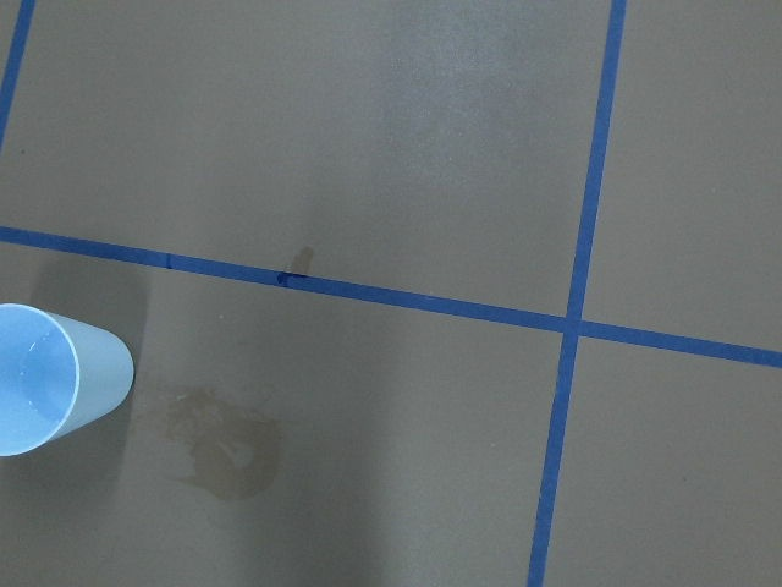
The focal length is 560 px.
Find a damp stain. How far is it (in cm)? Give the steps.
Pixel: (232, 443)
Edges: (166, 421), (275, 474)
Size in pixels = sqrt((275 - 166)**2 + (474 - 421)**2) = 121 px
Physical size ~ 7.9 cm
Depth = focal length * physical size / size in pixels = 560 * 7.9 / 121 = 36.6 cm
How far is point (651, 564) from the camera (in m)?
0.352
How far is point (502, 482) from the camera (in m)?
0.357
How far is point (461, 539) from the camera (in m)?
0.356
